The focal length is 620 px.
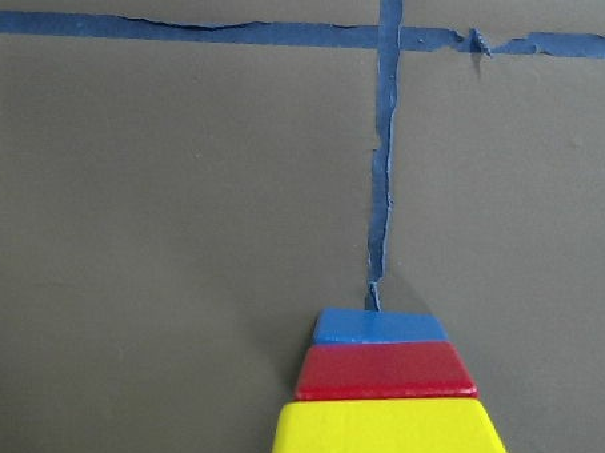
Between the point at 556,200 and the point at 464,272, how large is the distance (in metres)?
0.05

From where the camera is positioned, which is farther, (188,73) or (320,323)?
(188,73)

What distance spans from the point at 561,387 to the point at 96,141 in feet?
0.75

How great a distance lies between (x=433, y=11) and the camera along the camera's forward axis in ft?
0.84

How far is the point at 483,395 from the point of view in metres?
0.27

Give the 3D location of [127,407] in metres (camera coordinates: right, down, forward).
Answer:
(-0.077, 0.079, 0.282)

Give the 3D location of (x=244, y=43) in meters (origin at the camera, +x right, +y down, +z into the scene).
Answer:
(-0.025, -0.079, 0.266)

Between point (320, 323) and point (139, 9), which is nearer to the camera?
point (320, 323)

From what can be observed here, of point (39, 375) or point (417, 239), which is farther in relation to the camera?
point (39, 375)

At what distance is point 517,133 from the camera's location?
0.26 meters

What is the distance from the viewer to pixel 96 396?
0.28 meters

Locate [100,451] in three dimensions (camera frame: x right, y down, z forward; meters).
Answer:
(-0.089, 0.099, 0.285)

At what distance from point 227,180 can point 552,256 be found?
0.471ft

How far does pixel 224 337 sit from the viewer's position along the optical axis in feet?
0.91

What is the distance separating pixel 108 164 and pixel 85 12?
2.63 inches

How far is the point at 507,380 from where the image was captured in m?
0.27

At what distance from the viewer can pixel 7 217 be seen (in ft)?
0.93

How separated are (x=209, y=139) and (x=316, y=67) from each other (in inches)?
2.19

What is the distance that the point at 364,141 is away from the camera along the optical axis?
264mm

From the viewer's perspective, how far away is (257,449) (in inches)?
10.94

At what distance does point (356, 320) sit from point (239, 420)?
73 mm
